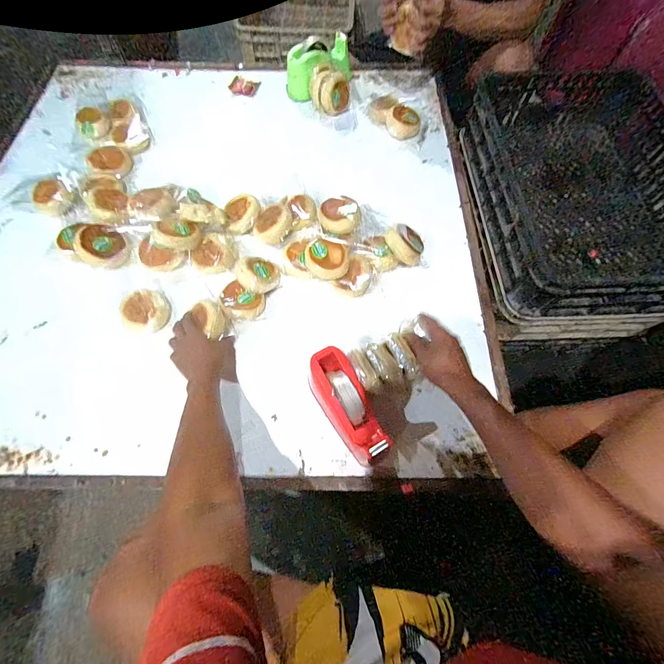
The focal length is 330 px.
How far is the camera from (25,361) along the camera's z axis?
63.6cm

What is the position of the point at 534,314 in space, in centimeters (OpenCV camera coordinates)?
(42.3, -3.7, 69.2)

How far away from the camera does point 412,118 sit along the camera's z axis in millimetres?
884

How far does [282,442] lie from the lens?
0.59 m

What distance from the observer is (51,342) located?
0.66 metres

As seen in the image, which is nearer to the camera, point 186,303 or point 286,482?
point 286,482

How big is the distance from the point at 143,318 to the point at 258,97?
2.578 feet

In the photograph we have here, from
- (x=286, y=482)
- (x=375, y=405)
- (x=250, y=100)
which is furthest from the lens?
(x=250, y=100)

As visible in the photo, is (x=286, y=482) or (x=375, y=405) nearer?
(x=286, y=482)

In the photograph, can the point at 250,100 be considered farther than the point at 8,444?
Yes

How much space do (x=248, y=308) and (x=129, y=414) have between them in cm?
29.7

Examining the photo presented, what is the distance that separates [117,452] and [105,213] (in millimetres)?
515

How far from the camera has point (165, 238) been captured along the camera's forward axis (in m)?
0.68

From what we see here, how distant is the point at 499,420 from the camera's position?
1.407ft

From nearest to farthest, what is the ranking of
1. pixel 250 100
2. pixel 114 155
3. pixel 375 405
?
pixel 375 405, pixel 114 155, pixel 250 100

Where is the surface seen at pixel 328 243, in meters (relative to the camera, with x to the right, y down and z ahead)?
(-0.007, -0.182, 0.677)

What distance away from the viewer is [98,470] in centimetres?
55.6

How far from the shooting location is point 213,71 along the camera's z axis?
1.05m

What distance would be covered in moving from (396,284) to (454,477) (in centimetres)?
38.7

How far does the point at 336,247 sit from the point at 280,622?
0.60 m

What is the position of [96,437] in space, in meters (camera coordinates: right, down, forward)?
(-0.417, 0.187, 0.586)

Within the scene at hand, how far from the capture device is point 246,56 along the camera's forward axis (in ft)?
4.15

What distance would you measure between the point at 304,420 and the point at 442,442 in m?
0.25
